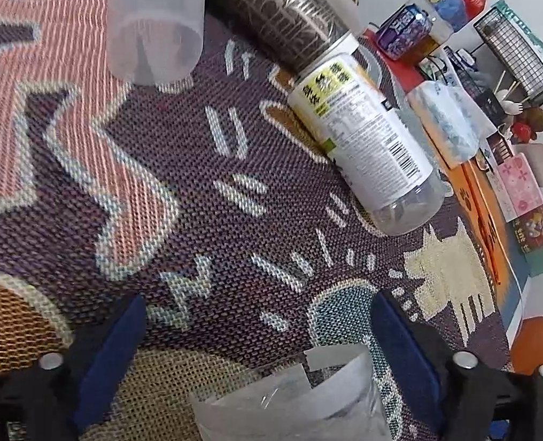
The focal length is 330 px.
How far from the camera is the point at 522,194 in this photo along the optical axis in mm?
604

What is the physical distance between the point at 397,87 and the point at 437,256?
0.263 metres

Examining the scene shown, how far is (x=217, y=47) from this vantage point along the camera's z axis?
22.8cm

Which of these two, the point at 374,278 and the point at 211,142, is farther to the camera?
the point at 374,278

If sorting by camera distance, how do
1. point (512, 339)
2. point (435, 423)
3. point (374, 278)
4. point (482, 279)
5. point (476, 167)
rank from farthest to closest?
point (476, 167) → point (512, 339) → point (482, 279) → point (374, 278) → point (435, 423)

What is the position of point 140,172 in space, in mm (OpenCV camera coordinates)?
(-63, -23, 150)

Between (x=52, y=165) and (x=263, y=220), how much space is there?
11.5cm

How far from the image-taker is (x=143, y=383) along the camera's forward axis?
0.114 m

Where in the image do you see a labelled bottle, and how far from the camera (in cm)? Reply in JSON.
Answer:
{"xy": [370, 136], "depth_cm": 20.6}

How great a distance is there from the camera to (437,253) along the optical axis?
302 millimetres

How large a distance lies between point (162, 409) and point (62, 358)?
60mm

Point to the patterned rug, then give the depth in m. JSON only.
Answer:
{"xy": [160, 163], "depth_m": 0.159}

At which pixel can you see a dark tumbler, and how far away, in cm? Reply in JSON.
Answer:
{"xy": [279, 3], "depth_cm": 21.5}

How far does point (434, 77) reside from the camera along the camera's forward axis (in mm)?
659

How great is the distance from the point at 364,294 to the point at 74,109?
0.208 m

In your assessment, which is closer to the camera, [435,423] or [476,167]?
[435,423]

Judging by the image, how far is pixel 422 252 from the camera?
284 millimetres

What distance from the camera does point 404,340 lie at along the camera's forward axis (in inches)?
3.49

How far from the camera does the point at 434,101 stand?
437 millimetres

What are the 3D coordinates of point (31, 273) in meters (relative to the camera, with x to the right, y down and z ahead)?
(-0.093, 0.022, 0.103)
